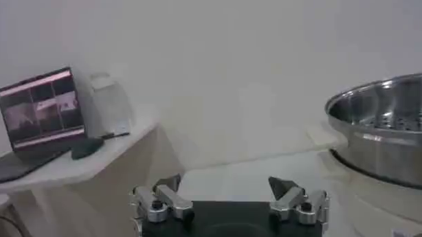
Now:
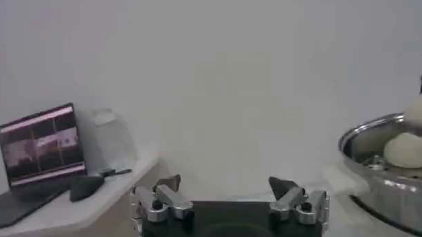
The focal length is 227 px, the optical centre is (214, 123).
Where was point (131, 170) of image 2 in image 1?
[129, 133]
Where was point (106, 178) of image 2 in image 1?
[105, 140]
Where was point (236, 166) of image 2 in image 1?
[230, 132]
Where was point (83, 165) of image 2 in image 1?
[83, 129]
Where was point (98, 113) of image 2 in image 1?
[96, 78]
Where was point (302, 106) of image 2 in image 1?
[297, 74]
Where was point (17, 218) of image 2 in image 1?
[23, 172]
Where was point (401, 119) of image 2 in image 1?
[386, 85]
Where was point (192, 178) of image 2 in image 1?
[187, 143]
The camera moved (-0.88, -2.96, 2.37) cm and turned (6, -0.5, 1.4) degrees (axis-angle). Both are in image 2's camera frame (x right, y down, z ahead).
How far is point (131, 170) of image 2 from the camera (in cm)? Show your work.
Match in image 1: (129, 133)
Lens distortion: small
Without the rotation = (129, 133) rotated by (-6, 0.5, -1.4) degrees = (131, 159)
Shift in y = 159 − 170 = -11 px
Pixels from centre = 159 − 123 = 36 px
Depth = (focal length × move down − pixels from centre × move ahead) / shift = (227 × (-2.96) − 36 × 2.37) / (-11) = (-671.92 − 85.32) / (-11) = -757.24 / (-11) = 68.8 cm
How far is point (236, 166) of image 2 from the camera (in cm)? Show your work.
Match in image 1: (230, 132)
Lens distortion: small
Without the rotation = (230, 132) rotated by (-6, 0.5, -1.4) degrees = (233, 156)
Shift in y = 156 − 166 = -10 px
Pixels from centre = 156 − 123 = 33 px
Depth = (focal length × move down − pixels from centre × move ahead) / shift = (227 × (-2.96) − 33 × 2.37) / (-10) = (-671.92 − 78.21) / (-10) = -750.13 / (-10) = 75.0 cm
